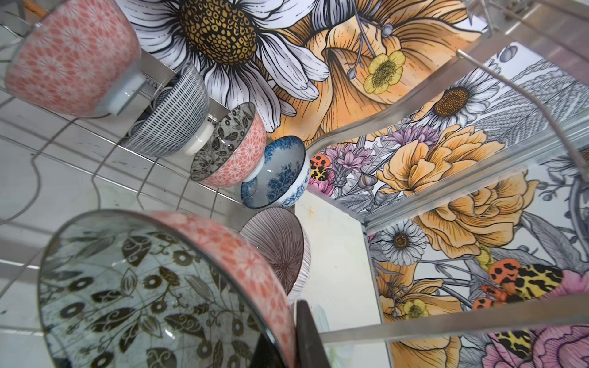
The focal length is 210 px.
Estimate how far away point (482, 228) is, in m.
0.448
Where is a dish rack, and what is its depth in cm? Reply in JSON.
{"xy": [119, 179], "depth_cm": 24.0}
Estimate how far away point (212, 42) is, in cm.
30.1
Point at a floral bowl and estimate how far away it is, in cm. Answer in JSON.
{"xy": [228, 161], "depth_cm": 21.7}
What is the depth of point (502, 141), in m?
0.425
